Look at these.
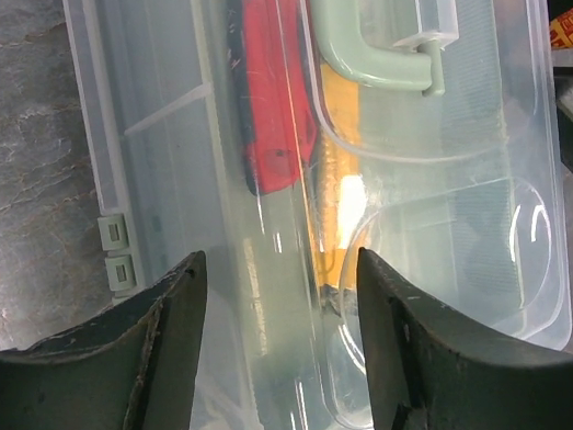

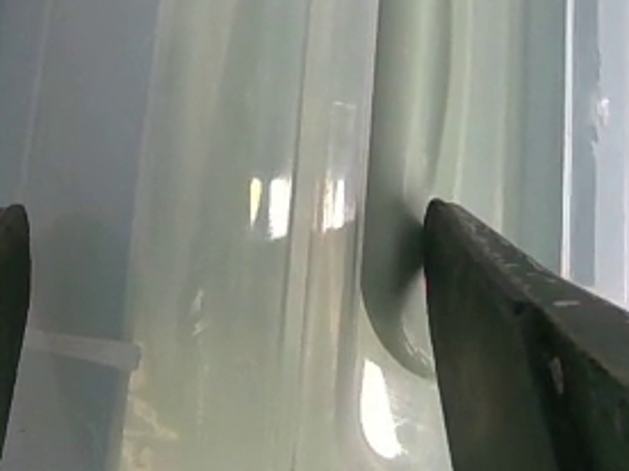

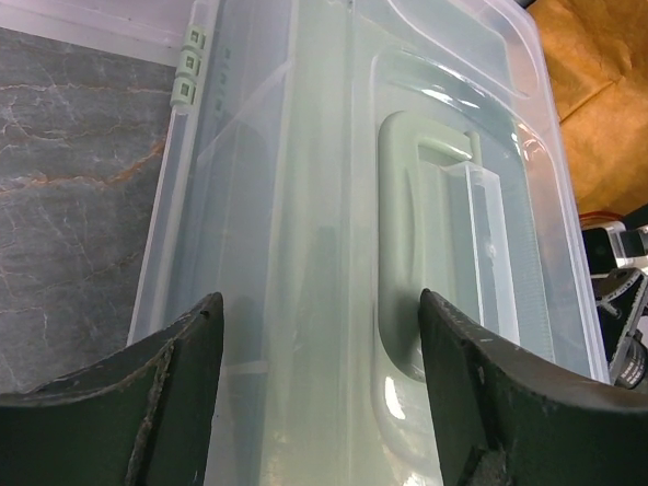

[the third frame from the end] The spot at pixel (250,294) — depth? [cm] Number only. 14.6
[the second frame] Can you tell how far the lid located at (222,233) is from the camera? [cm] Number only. 13.2
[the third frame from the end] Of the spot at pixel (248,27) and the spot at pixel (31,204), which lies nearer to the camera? spot at pixel (248,27)
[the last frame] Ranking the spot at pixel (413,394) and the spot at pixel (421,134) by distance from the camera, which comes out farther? spot at pixel (421,134)
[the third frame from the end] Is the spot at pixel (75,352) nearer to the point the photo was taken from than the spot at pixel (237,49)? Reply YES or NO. YES
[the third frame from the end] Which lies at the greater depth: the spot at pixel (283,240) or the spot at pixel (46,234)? spot at pixel (46,234)
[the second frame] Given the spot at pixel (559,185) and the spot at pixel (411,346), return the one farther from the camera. spot at pixel (559,185)
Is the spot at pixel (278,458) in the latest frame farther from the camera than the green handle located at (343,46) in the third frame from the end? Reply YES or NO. NO
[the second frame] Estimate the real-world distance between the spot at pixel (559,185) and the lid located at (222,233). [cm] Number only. 7.8
